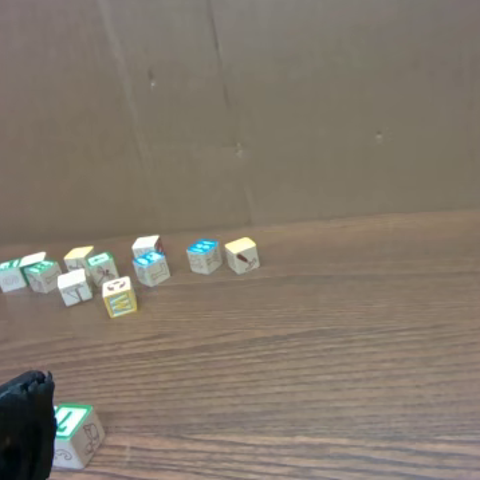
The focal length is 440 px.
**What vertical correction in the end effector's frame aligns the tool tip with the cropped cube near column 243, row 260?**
Down: 0.172 meters.

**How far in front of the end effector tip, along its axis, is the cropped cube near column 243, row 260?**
0.393 meters.

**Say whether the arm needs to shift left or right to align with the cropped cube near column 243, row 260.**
Left.

